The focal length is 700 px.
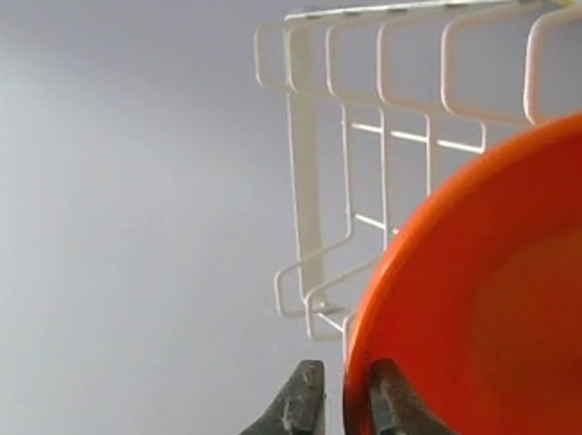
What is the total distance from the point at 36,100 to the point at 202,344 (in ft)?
0.945

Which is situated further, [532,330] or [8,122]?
[8,122]

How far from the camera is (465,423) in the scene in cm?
16.8

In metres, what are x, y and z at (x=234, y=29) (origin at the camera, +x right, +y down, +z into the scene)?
(-0.049, -0.168, 0.662)

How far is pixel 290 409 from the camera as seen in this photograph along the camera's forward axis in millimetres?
109

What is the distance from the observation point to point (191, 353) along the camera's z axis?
2.218 ft

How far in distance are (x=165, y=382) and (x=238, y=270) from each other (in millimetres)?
136

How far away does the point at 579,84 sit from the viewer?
57.1 cm

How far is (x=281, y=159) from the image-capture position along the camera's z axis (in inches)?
25.59

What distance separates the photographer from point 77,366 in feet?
2.332

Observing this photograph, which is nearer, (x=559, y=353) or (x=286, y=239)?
(x=559, y=353)

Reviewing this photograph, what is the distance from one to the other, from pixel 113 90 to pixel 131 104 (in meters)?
0.023

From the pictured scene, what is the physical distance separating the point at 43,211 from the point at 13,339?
13.7 centimetres

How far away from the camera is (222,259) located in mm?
666

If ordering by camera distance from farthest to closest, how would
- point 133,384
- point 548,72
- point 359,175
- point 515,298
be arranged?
point 133,384 → point 359,175 → point 548,72 → point 515,298

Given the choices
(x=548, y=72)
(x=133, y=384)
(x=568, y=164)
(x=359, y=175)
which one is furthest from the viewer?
(x=133, y=384)

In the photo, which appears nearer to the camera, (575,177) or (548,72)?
(575,177)

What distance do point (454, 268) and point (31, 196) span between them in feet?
2.090

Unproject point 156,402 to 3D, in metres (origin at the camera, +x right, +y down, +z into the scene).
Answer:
(-0.132, 0.182, 0.687)

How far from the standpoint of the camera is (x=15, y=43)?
0.724m

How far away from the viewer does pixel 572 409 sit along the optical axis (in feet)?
0.555

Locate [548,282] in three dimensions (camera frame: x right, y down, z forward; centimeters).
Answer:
(6.3, 1.6, 16.6)

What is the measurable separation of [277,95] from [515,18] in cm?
21.4
